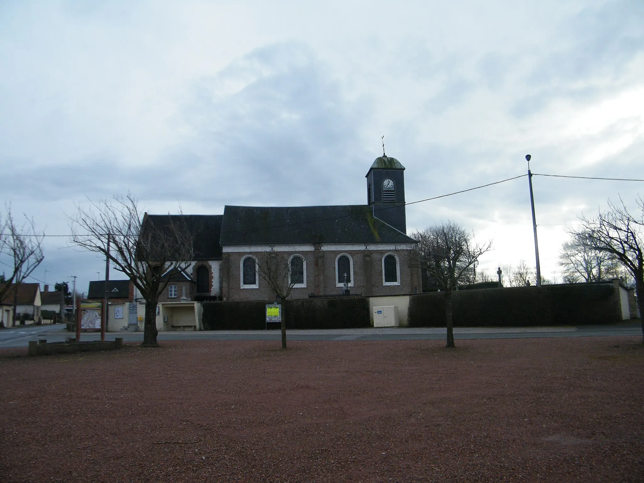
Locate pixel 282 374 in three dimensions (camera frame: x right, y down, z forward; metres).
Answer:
(-0.82, 2.80, 10.40)

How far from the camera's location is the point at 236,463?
16.1ft

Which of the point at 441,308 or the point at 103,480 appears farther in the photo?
the point at 441,308

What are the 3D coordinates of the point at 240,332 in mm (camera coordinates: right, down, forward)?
(-4620, 5154, 27953)

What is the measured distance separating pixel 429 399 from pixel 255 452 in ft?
10.5

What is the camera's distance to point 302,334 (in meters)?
24.0

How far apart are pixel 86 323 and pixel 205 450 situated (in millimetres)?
15351

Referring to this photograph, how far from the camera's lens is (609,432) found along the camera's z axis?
5594mm

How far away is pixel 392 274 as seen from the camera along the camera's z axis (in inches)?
1812

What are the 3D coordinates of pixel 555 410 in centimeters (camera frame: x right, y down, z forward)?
(310, 225, 657)

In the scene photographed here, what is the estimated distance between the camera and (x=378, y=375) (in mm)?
9836

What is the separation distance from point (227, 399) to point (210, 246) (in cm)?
4050

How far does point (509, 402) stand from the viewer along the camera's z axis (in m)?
7.14

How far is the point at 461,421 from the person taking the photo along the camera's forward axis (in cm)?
621

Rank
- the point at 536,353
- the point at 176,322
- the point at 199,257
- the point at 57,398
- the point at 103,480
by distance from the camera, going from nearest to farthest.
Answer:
the point at 103,480
the point at 57,398
the point at 536,353
the point at 176,322
the point at 199,257

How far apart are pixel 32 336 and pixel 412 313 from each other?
21799mm

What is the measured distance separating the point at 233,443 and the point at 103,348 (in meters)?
12.9

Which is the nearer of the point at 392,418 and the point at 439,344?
the point at 392,418

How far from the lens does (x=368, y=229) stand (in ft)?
154

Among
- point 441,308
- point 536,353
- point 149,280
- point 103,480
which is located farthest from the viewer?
point 441,308

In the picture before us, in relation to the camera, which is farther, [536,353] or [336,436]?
[536,353]

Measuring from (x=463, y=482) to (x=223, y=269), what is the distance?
4096cm

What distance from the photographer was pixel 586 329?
21.1m
